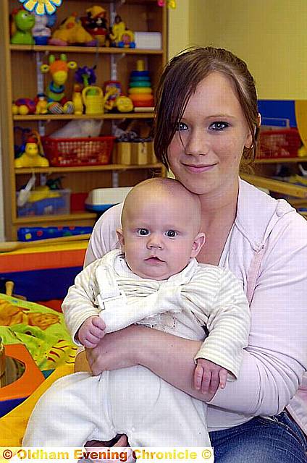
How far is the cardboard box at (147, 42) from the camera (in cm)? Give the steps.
Endpoints: (134, 41), (161, 41)
Actual size ≈ 16.8 cm
Size in the image = 161 - 134 = 27 px
Focal length ≈ 640 px
Depth = focal length · actual size / size in the image = 640 · 16.8 / 27 = 398.2 cm
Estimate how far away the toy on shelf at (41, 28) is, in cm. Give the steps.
Endpoints: (42, 15), (41, 45)
Actual size ≈ 16.8 cm
Size in the image = √((42 - 41)² + (45 - 15)²) = 30 px
Depth = focal length · actual size / size in the image = 640 · 16.8 / 30 = 358.4 cm
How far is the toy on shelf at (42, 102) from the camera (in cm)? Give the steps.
Endpoints: (41, 93), (41, 114)
Actual size ≈ 12.1 cm
Size in the image = 114 - 93 = 21 px
Depth = focal length · actual size / size in the image = 640 · 12.1 / 21 = 368.8 cm
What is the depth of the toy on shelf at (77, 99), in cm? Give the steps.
Endpoints: (75, 84), (79, 114)
Actual size ≈ 17.7 cm
Size in the image = √((79 - 75)² + (114 - 84)²) = 30 px
Depth = focal length · actual size / size in the image = 640 · 17.7 / 30 = 377.6 cm
